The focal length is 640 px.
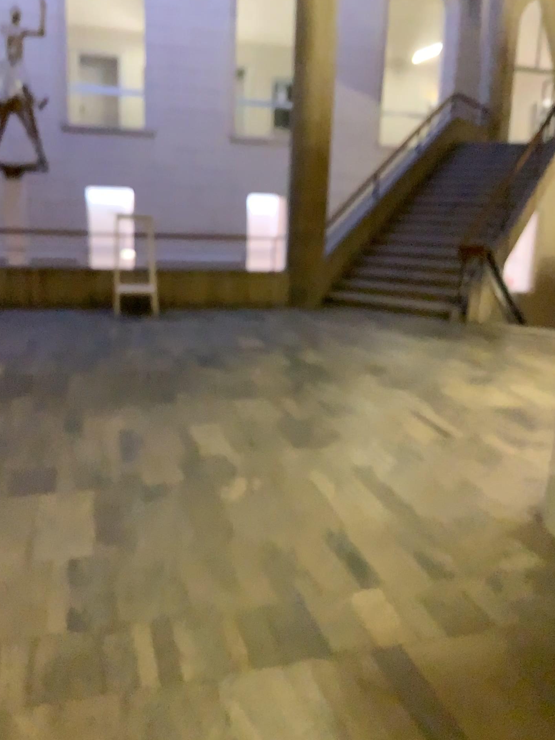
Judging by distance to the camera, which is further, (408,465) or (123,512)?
(408,465)

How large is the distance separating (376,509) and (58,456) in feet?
5.69

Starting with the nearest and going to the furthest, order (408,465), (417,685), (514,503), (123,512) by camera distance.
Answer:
(417,685), (123,512), (514,503), (408,465)

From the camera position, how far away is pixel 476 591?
240 cm

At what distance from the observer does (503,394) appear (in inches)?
192

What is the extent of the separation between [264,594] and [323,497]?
0.87 metres

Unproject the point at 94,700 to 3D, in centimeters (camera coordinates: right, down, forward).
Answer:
(-52, 94, 182)

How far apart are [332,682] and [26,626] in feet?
3.32

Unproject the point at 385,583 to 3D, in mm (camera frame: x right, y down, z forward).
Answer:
(408, 806, 2428)

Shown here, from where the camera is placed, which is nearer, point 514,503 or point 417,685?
point 417,685

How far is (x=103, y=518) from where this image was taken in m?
2.82

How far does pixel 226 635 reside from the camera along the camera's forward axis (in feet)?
6.88

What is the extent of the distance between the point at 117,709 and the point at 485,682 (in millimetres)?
1080

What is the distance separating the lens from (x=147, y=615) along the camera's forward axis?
7.18 feet

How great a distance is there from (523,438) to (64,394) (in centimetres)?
311

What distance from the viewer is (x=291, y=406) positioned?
4511 mm

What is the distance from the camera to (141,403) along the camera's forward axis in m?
4.41

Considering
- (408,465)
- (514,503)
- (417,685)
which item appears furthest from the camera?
(408,465)

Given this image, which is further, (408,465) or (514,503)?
(408,465)

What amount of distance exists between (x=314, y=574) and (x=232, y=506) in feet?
2.14

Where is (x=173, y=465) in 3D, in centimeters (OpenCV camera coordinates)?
(-56, 51, 342)

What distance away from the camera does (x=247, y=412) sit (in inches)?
171

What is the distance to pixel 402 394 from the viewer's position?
4.85m
